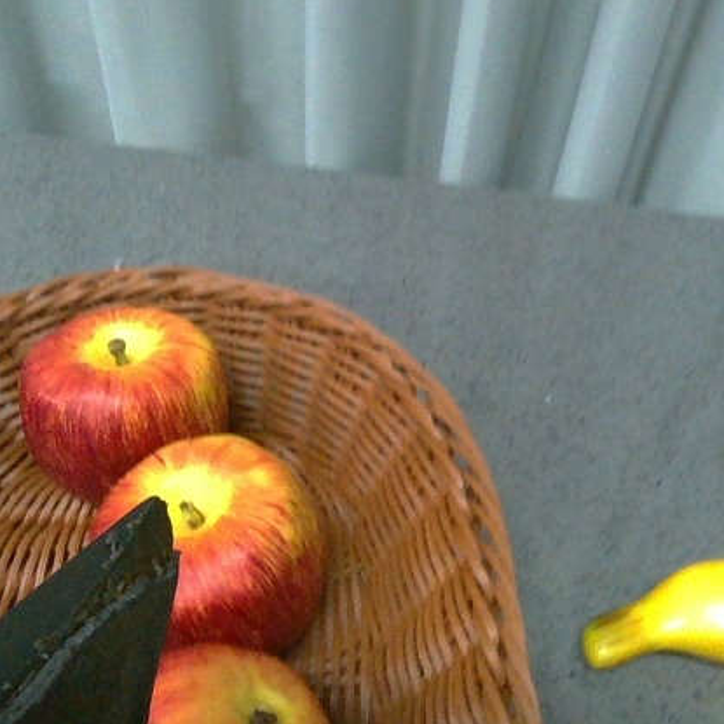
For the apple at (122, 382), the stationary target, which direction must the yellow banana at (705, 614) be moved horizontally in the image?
Left
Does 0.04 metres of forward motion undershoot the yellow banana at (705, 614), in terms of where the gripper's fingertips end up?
Yep
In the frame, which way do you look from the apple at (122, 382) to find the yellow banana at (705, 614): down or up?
Down
